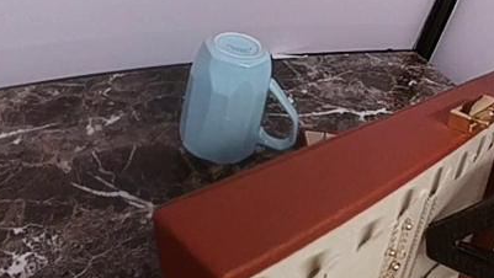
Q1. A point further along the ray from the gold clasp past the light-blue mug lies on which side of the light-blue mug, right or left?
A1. Left.

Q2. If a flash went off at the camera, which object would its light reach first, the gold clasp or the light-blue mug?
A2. The gold clasp.

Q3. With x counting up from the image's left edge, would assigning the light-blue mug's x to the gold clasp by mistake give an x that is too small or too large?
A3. Too small.

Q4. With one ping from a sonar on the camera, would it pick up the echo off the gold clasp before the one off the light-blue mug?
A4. Yes.

